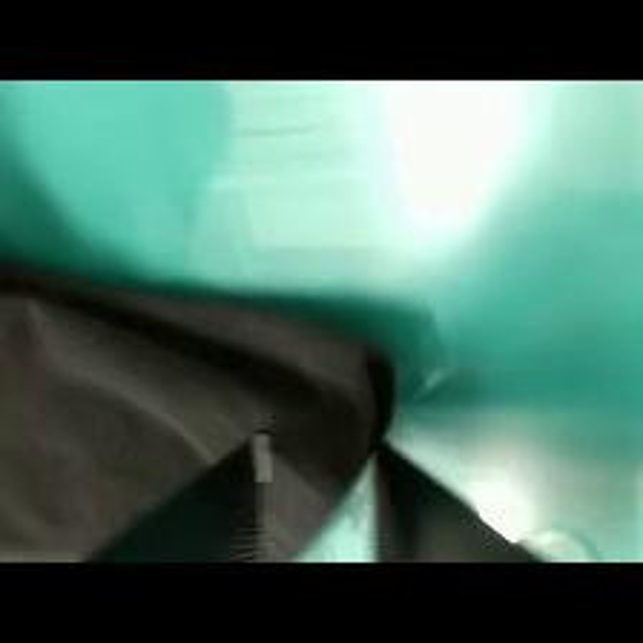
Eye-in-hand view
Q1. How far does the point at (265, 208) lie from the point of view of this shot?
A) 9.0 centimetres
B) 15.3 centimetres
A1. B)

Q2. I'd like to know the distance between the point at (179, 256) and the point at (282, 139).
A) 4.6 centimetres
B) 2.5 centimetres
A2. A)

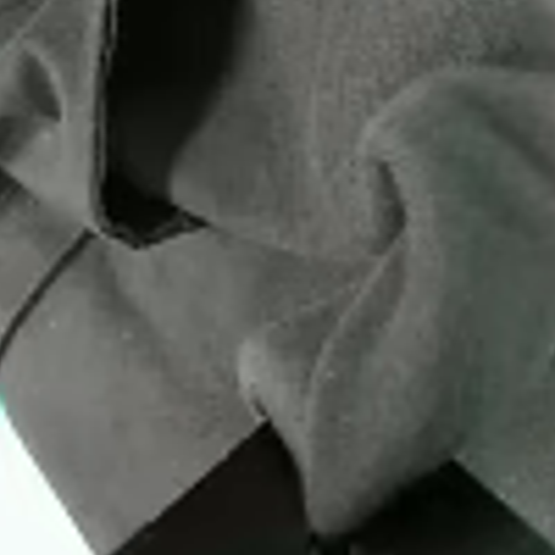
Q3. How far does the point at (63, 474) lie from the point of view of this shot?
A) 9.0 centimetres
B) 34.0 centimetres
C) 66.1 centimetres
D) 17.5 centimetres
A3. B)

Q4. I'd like to know the distance between the point at (36, 219) and the point at (63, 474).
A) 1.4 centimetres
B) 6.8 centimetres
C) 0.7 centimetres
D) 3.1 centimetres
A4. B)

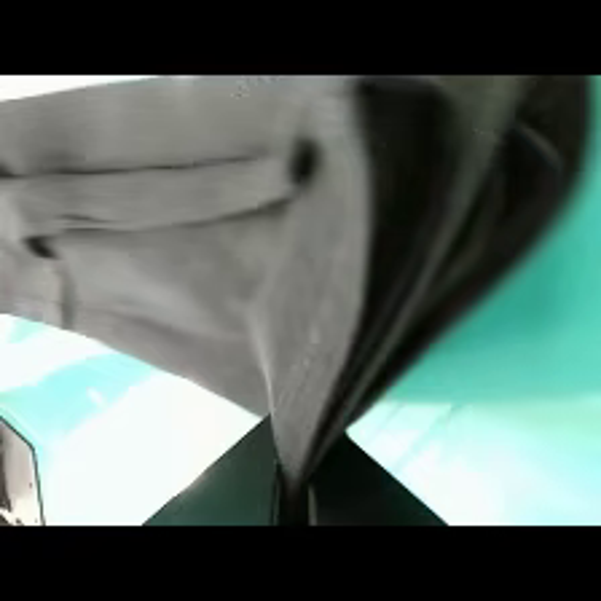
Q5. How far does the point at (462, 379) lie from the point of view of this shot?
A) 26.7 centimetres
B) 46.1 centimetres
C) 137.3 centimetres
D) 79.6 centimetres
A5. A)

Q6. I'd like to know the distance between the point at (140, 403) and the point at (156, 401).
A) 11.7 centimetres
B) 5.4 centimetres
C) 2.5 centimetres
A6. C)

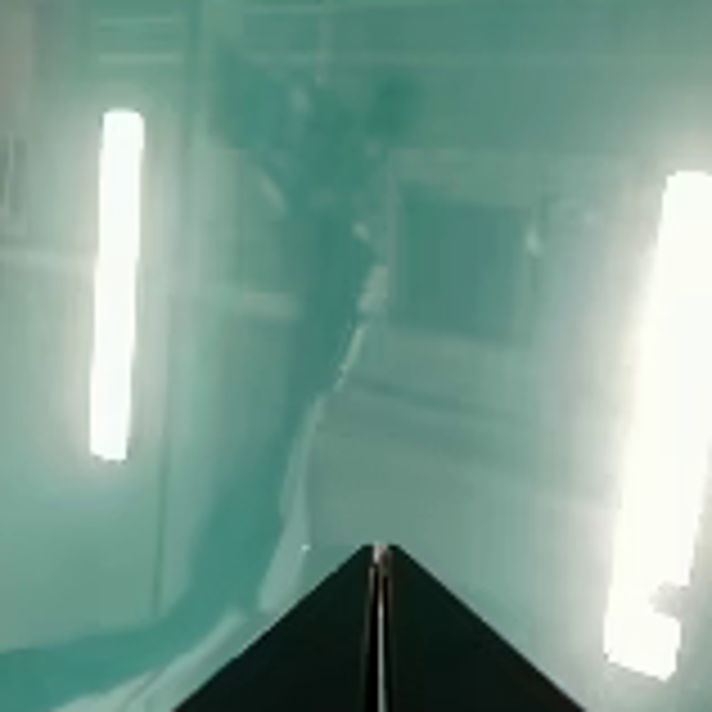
Q7. How far does the point at (367, 583) lie from the point of view of this shot?
A) 14.7 centimetres
B) 21.8 centimetres
A7. A)

Q8. I'd like to know the distance between the point at (497, 439) and the point at (493, 457). Use cm.
A8. 0.7 centimetres

